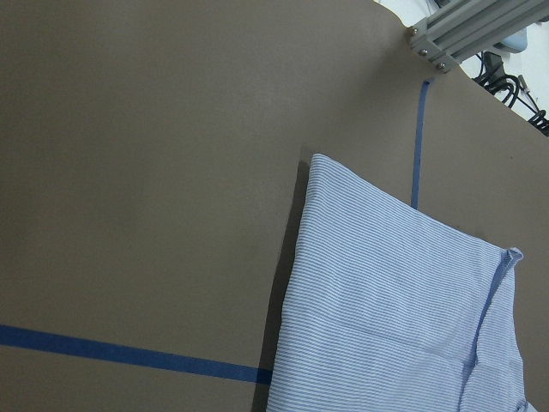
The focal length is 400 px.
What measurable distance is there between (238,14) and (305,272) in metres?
0.23

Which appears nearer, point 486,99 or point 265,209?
point 265,209

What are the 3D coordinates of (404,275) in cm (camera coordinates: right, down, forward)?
(12.4, 6.4, 38.2)

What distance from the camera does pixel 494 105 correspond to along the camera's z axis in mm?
549

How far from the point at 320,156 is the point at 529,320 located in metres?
0.36

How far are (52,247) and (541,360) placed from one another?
0.55 meters

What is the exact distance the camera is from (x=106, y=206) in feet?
0.84

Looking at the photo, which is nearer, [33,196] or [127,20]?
[33,196]

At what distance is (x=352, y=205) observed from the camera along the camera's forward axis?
1.210ft

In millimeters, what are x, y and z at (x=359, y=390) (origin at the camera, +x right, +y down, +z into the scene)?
(69, 147, 323)

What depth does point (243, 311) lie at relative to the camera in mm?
293

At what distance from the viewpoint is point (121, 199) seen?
0.26m

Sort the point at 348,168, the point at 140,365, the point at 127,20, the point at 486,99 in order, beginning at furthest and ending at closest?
the point at 486,99 → the point at 348,168 → the point at 127,20 → the point at 140,365

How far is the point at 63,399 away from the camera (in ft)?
0.74

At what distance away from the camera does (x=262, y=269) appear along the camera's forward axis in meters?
0.31

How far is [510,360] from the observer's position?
44.1 centimetres

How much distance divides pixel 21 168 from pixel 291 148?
20.1cm

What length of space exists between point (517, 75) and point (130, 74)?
0.84 metres

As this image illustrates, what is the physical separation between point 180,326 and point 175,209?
0.08 m

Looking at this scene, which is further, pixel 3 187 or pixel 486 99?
pixel 486 99

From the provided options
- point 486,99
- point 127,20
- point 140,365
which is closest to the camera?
point 140,365

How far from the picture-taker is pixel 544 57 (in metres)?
0.92

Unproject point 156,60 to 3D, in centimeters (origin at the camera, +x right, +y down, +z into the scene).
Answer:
(-8.8, -11.0, 29.6)
